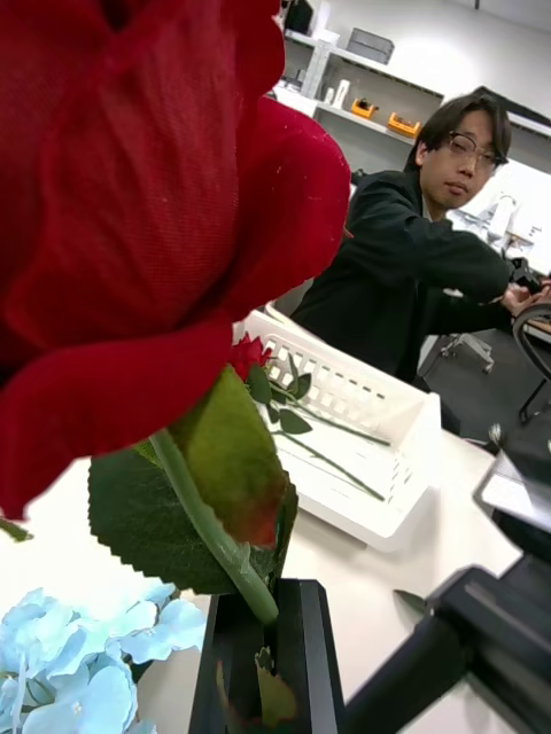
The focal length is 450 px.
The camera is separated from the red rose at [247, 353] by 0.7 m.
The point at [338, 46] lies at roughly 4.9 m from the camera.
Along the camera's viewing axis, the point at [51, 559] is 0.4 m out.
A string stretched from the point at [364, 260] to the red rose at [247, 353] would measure 0.4 m.
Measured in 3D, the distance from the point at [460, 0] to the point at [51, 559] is 6.0 m.
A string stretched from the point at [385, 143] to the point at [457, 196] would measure 4.6 m.
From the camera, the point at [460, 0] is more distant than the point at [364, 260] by 3.5 m.
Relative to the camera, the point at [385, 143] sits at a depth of 5.0 m.
